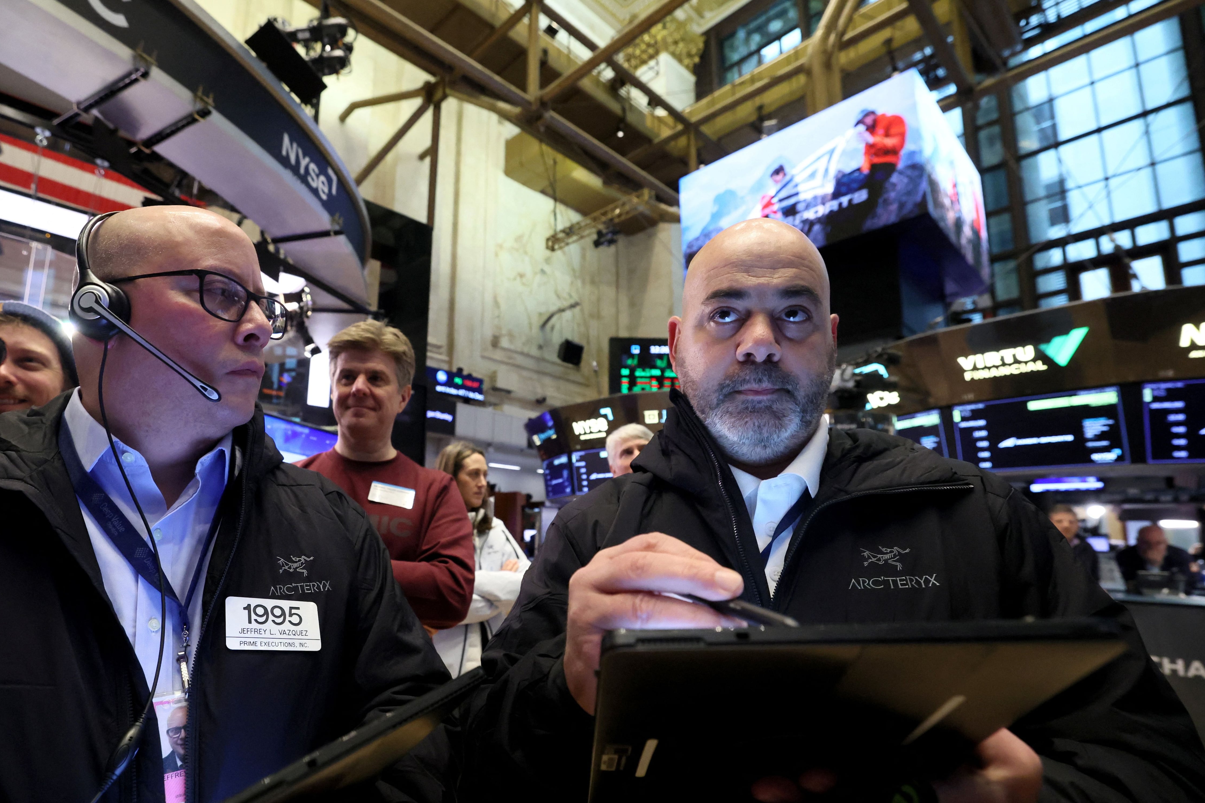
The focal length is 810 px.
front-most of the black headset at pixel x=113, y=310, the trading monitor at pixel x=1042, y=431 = The black headset.
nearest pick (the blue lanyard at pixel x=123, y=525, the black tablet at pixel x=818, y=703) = The black tablet.
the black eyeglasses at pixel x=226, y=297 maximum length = 17 cm.
